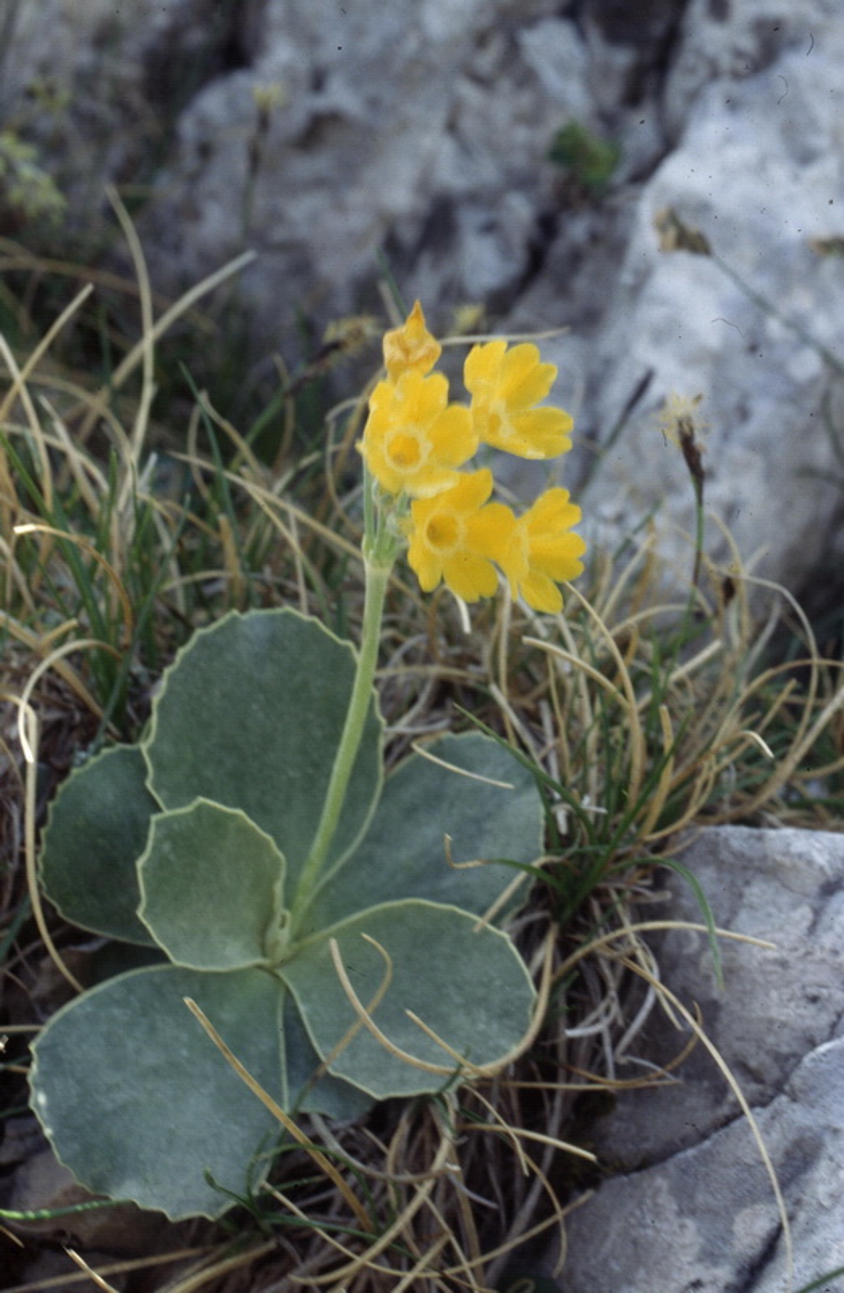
- distance from the basal leaf rosette at (236, 931) to the yellow flower at (459, 537): 8.7 cm
- the flower stalk at (447, 511) z distance from camera: 24.9 cm
- the green leaf at (264, 729)–the green stem at (350, 726) distance: 3.9 cm
- line length pixel (295, 968) to the flower stalk at (447, 511): 9.7 cm
- the basal leaf rosette at (236, 931) to the yellow flower at (459, 537) depth separation: 4.8 cm
